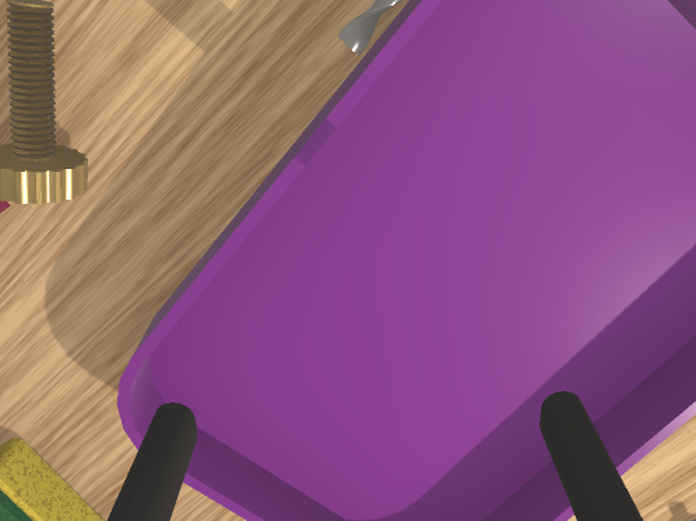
- measured depth of the tray at (492, 252) (millimeters): 221
- the spot at (530, 151) distance to camera (millimeters): 207
- the sponge at (3, 518) distance to camera (millimeters): 232
- the bolt at (32, 119) depth value (millimeters): 188
- viewer distance to the spot at (17, 377) (millimeters): 244
- camera depth of the spot at (498, 426) (millimeters): 249
- the spot at (438, 194) z-depth (millimeters): 213
- distance from camera to the spot at (692, 52) (millimeters): 195
